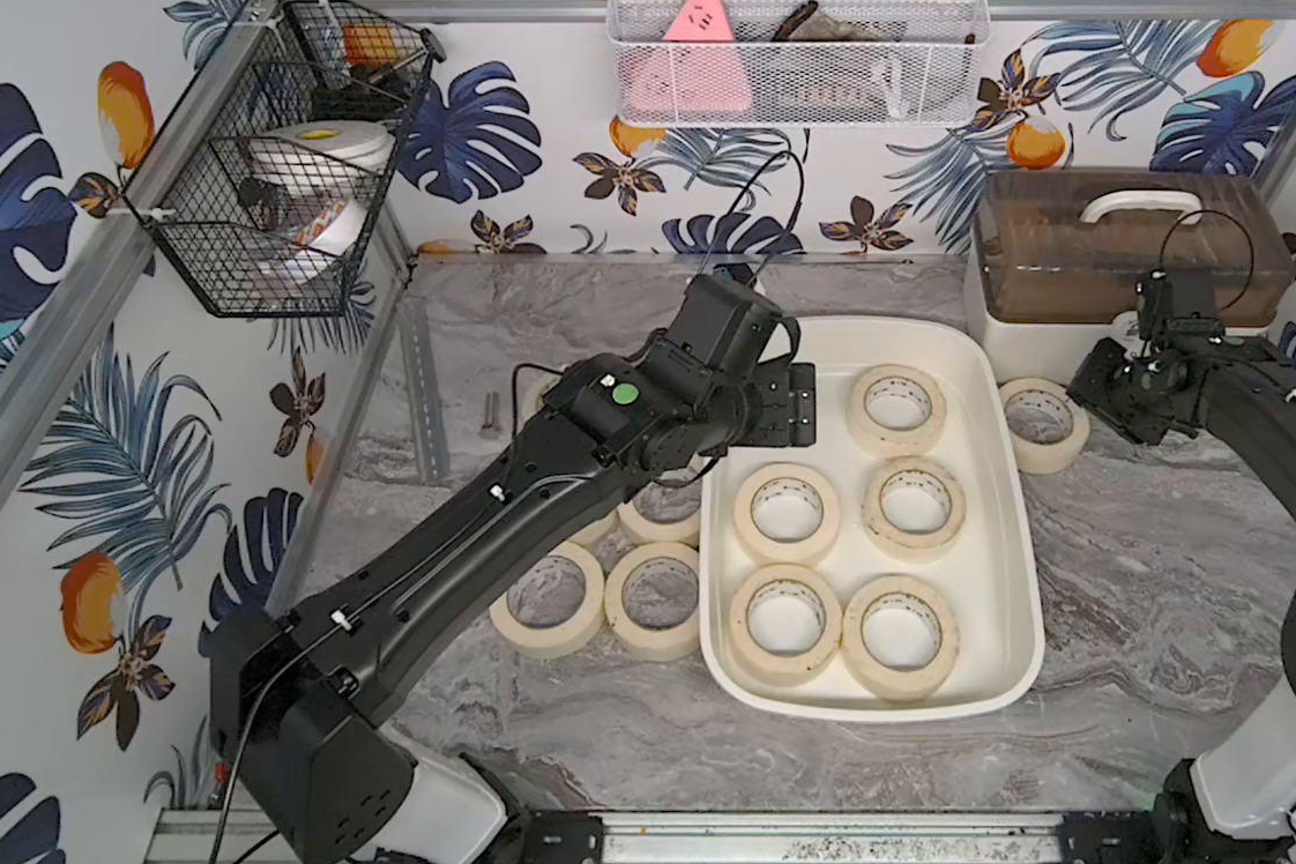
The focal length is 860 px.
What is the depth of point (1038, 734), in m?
0.835
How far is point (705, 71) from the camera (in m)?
0.893
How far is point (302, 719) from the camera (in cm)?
39.8
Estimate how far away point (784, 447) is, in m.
0.678
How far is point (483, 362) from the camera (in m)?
1.124
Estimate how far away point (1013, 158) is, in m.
1.130
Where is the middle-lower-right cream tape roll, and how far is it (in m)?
(914, 508), 0.975 m
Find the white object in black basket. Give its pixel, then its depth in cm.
(303, 180), 82.3 cm
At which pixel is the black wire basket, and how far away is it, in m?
(268, 172), 0.820 m
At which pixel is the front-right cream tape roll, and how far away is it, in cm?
(883, 682), 83.3 cm
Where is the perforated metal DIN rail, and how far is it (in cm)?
(415, 319), 117.7 cm
